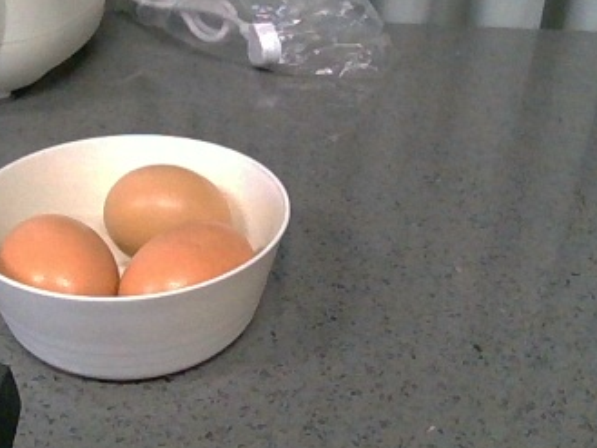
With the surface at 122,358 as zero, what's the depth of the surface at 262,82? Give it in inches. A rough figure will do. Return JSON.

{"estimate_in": 11}

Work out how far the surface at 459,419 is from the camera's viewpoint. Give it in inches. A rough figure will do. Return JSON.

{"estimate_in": 10}

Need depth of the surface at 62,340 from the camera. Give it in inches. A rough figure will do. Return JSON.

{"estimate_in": 9}

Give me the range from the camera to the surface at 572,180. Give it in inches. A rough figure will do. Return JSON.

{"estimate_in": 16}

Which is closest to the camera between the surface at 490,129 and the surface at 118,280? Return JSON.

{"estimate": "surface at 118,280"}

